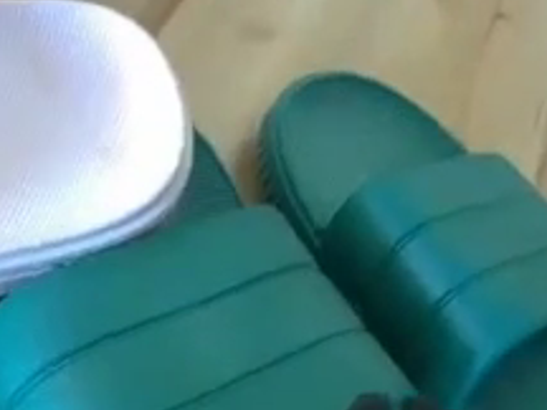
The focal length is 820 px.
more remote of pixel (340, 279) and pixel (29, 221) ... pixel (340, 279)
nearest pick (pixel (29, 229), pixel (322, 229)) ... pixel (29, 229)
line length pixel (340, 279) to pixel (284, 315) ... 6.0 centimetres
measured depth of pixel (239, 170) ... 31.4 centimetres
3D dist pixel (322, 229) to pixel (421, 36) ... 15.7 centimetres
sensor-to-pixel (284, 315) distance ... 22.5 centimetres
